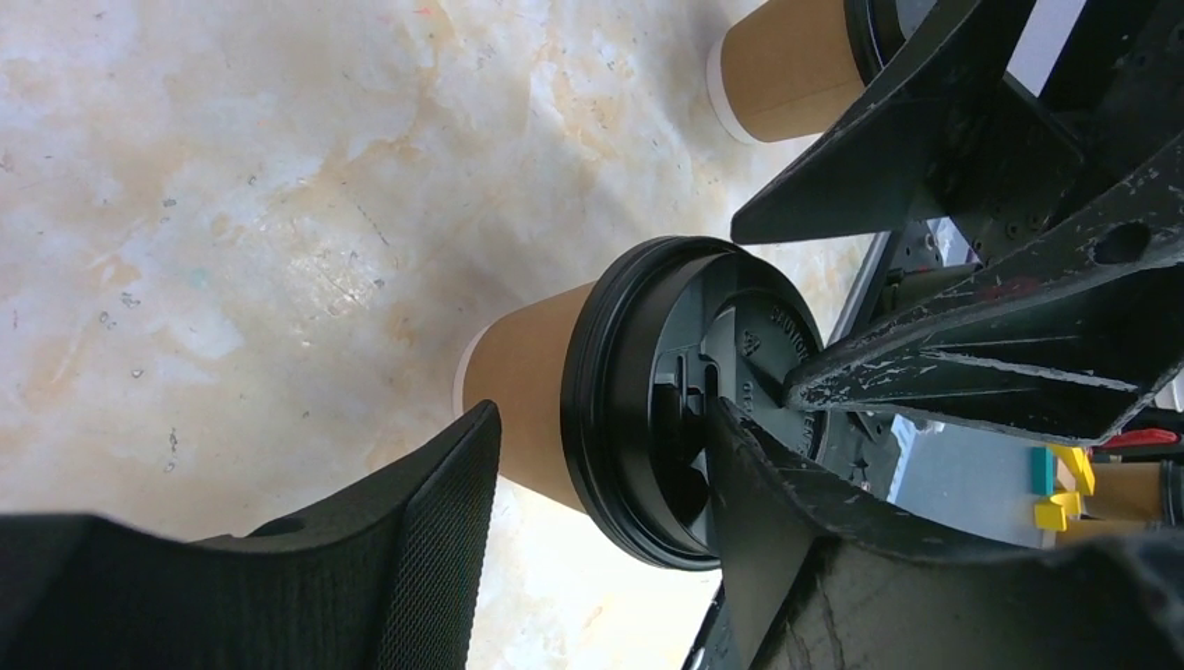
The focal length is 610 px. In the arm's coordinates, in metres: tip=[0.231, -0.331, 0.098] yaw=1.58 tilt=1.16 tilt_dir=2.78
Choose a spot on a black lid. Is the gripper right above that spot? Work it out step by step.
Black lid: pixel (697, 328)
Where the gripper would land: (601, 413)
Offset right in the image ~ 0.013 m
Offset up in the image ~ 0.021 m
Image right, in the arm's axes = (cos(yaw), sin(yaw)) = (cos(1.58), sin(1.58)) = (-0.009, 1.000)
Image up, in the arm's axes = (-sin(yaw), cos(yaw)) = (-1.000, -0.009)
Move = offset right * image right + offset up * image up = 0.013 * (-0.009, 1.000) + 0.021 * (-1.000, -0.009) = (-0.021, 0.013) m
Target = tip + move = (0.231, -0.331) + (-0.021, 0.013) = (0.210, -0.318) m
Distance to move = sqrt((-0.021)**2 + 0.013**2) = 0.025 m
Lined up (within 0.02 m)? 0.025 >= 0.02, so no
